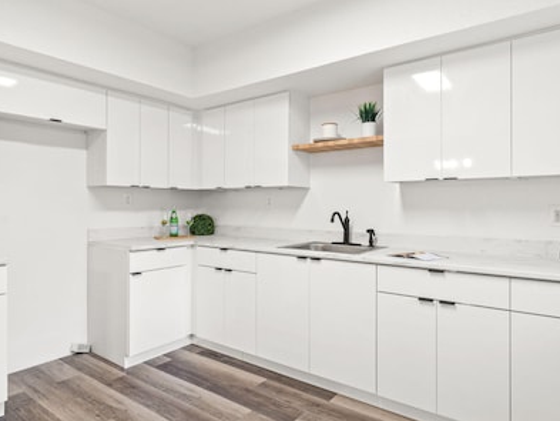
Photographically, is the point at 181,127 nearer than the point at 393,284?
No

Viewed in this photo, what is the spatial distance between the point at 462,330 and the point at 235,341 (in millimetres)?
1784

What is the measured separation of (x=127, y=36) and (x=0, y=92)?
101 centimetres

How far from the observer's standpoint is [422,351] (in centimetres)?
246

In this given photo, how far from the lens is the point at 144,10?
296 cm

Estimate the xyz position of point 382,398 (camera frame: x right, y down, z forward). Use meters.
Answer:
(0.64, 1.18, 2.63)

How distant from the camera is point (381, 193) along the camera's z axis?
129 inches

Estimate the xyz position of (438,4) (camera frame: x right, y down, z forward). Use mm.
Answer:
(924, -1208, 2329)

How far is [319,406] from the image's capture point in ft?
8.70

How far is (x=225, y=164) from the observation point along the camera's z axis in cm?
385

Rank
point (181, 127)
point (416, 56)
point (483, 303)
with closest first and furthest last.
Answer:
1. point (483, 303)
2. point (416, 56)
3. point (181, 127)

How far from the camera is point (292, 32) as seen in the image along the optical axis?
2.98 m

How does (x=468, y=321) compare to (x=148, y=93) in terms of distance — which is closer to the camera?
(x=468, y=321)

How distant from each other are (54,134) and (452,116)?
3062mm

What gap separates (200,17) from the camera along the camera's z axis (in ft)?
10.1

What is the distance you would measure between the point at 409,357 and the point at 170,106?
297 cm

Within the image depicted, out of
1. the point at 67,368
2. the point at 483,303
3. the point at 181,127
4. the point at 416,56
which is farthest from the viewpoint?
the point at 181,127

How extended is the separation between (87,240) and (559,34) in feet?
12.2

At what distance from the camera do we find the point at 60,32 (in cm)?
267

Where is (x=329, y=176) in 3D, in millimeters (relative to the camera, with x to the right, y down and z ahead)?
(436, -310, 3571)

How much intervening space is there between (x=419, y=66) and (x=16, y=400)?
3.46m

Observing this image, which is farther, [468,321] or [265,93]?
[265,93]

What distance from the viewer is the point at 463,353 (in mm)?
2315
